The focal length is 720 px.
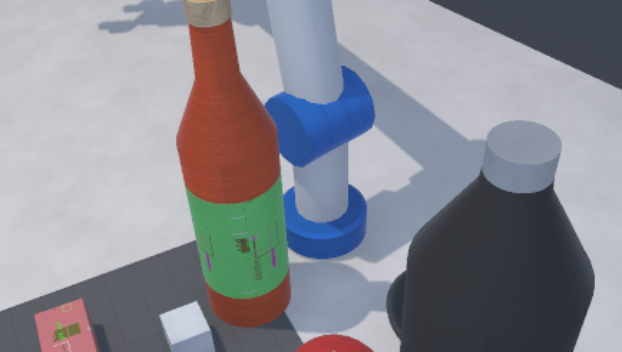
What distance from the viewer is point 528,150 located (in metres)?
0.31

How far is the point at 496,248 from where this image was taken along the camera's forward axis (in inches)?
12.86

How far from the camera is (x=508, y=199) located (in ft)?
1.04

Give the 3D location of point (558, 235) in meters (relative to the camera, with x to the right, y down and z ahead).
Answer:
(0.108, 0.027, 0.330)

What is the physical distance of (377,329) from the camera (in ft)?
2.05

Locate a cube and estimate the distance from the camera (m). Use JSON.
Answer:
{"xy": [188, 334], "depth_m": 0.582}

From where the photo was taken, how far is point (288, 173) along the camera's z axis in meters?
0.78

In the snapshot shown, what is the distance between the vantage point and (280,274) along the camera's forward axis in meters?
0.61

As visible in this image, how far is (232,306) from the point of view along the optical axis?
0.61 metres

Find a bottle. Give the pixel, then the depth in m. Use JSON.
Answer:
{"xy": [231, 172], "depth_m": 0.509}

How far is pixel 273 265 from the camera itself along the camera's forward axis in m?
0.59
